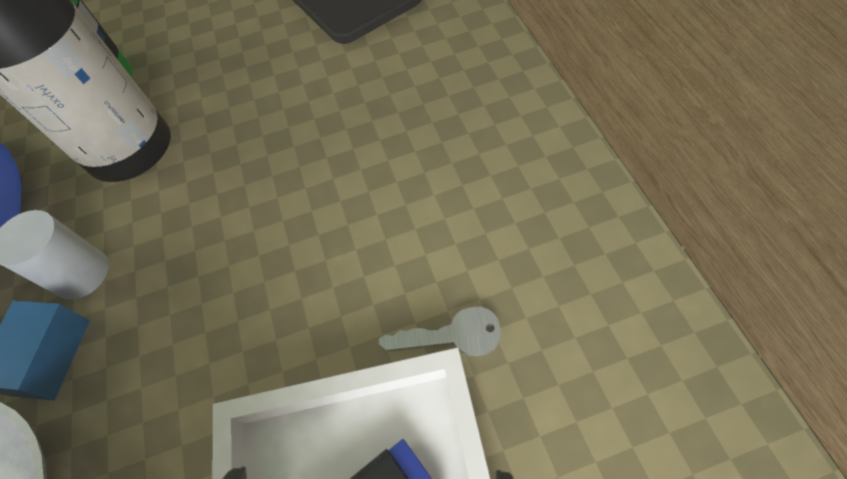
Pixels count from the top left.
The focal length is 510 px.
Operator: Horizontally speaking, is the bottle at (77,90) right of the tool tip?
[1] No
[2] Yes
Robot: [1] No
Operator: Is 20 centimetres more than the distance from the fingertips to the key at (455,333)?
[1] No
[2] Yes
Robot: [2] Yes
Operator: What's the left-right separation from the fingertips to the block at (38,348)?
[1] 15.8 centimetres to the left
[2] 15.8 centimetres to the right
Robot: [1] 15.8 centimetres to the left
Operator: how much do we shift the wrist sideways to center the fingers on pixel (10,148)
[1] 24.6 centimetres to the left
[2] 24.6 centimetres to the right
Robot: [1] 24.6 centimetres to the left
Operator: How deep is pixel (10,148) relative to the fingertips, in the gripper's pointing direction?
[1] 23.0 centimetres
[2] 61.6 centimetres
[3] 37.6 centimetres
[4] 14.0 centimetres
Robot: [1] 23.0 centimetres
